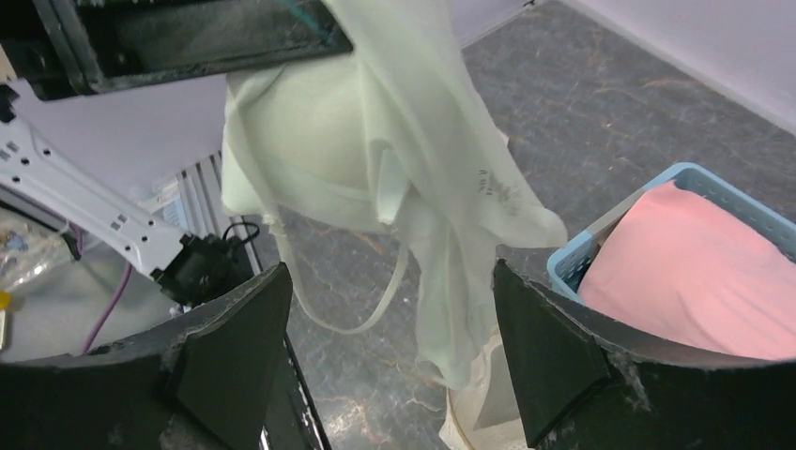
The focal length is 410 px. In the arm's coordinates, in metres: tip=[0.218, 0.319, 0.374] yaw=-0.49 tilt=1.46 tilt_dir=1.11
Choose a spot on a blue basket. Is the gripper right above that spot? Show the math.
Blue basket: at (571, 260)
Going straight down, the gripper lands at: (462, 405)
Offset right in the picture ≈ 0.131 m
Offset up in the picture ≈ 0.139 m
Picture right, in the arm's axes = (cos(yaw), sin(yaw)) = (cos(-0.49), sin(-0.49)) = (0.882, -0.471)
Picture up, in the arm's axes = (-sin(yaw), cos(yaw)) = (0.471, 0.882)
Move = offset right · picture right + offset up · picture up = 0.131 · (0.882, -0.471) + 0.139 · (0.471, 0.882) = (0.181, 0.061) m
Target = tip + move = (0.218, 0.319) + (0.181, 0.061) = (0.399, 0.380) m
Length of the move = √(0.181² + 0.061²) = 0.191 m
Lined up (within 0.02 m)? 0.191 ≥ 0.02, so no
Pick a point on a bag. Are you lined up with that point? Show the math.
Bag: at (366, 145)
Going straight down, the gripper lands at: (462, 405)
Offset right in the picture ≈ -0.005 m
Offset up in the picture ≈ 0.043 m
Picture right, in the arm's axes = (cos(yaw), sin(yaw)) = (cos(-0.49), sin(-0.49)) = (0.882, -0.471)
Picture up, in the arm's axes = (-sin(yaw), cos(yaw)) = (0.471, 0.882)
Move = offset right · picture right + offset up · picture up = -0.005 · (0.882, -0.471) + 0.043 · (0.471, 0.882) = (0.016, 0.040) m
Target = tip + move = (0.218, 0.319) + (0.016, 0.040) = (0.234, 0.359) m
Length of the move = √(0.016² + 0.040²) = 0.043 m
Lined up (within 0.02 m)? 0.043 ≥ 0.02, so no
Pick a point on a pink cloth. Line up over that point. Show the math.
Pink cloth: at (689, 277)
Going straight down, the gripper lands at: (462, 405)
Offset right in the picture ≈ 0.226 m
Offset up in the picture ≈ 0.098 m
Picture right, in the arm's axes = (cos(yaw), sin(yaw)) = (cos(-0.49), sin(-0.49)) = (0.882, -0.471)
Picture up, in the arm's axes = (-sin(yaw), cos(yaw)) = (0.471, 0.882)
Move = offset right · picture right + offset up · picture up = 0.226 · (0.882, -0.471) + 0.098 · (0.471, 0.882) = (0.245, -0.020) m
Target = tip + move = (0.218, 0.319) + (0.245, -0.020) = (0.463, 0.299) m
Length of the move = √(0.245² + (-0.020)²) = 0.246 m
Already lined up (within 0.02 m)? 0.246 ≥ 0.02, so no
